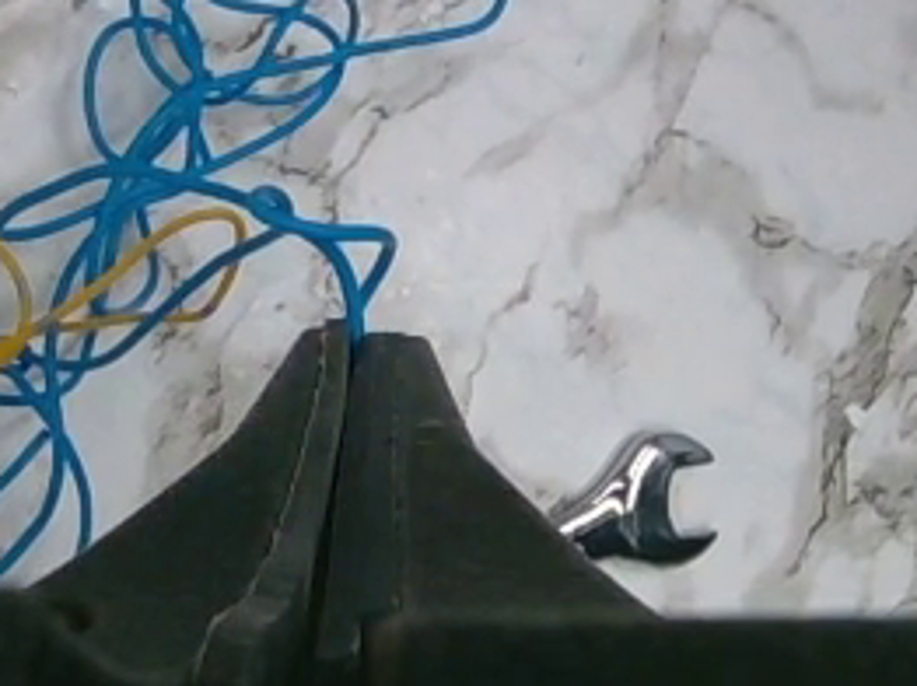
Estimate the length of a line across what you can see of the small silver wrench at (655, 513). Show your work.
True span: about 2.8 cm
Edge pixels: (609, 467), (696, 554)
Apparent span = sqrt((696 - 609)^2 + (554 - 467)^2) = 123 px
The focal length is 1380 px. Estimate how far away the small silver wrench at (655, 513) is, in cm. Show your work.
Distance = focal length * true span / apparent span = 1380 * 2.8 / 123 = 31.4 cm
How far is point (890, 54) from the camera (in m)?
0.364
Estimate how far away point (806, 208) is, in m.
0.340
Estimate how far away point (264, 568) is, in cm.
8.3
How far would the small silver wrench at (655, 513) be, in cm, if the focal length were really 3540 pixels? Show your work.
Distance = focal length * true span / apparent span = 3540 * 2.8 / 123 = 80.6 cm
